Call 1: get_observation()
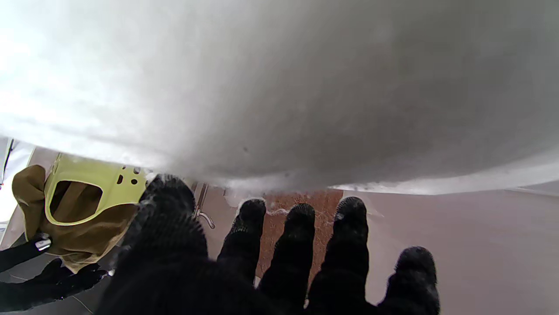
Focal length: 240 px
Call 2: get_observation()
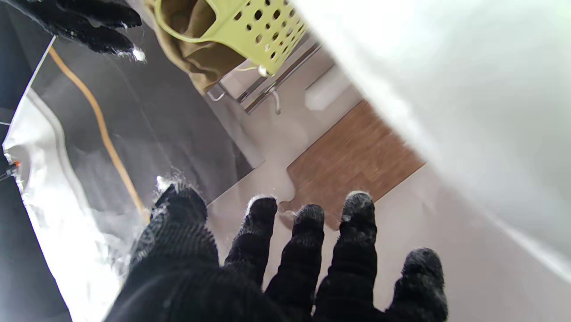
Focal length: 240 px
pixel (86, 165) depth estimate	76 centimetres
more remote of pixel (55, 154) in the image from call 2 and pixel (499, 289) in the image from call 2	pixel (55, 154) in the image from call 2
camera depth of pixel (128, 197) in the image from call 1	33 centimetres
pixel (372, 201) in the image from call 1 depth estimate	42 centimetres
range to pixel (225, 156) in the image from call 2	56 centimetres
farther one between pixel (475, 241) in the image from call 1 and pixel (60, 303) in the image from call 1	pixel (60, 303) in the image from call 1
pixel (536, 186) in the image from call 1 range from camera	35 centimetres
